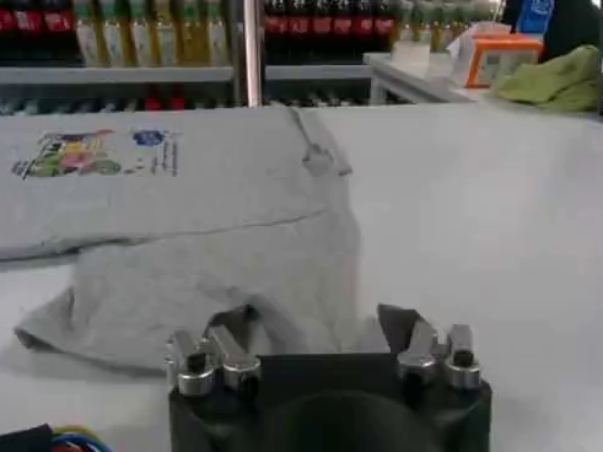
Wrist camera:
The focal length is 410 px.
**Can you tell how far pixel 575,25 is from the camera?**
~110.0 cm.

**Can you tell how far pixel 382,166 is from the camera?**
~43.4 cm.

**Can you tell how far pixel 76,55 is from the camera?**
~119.3 cm.

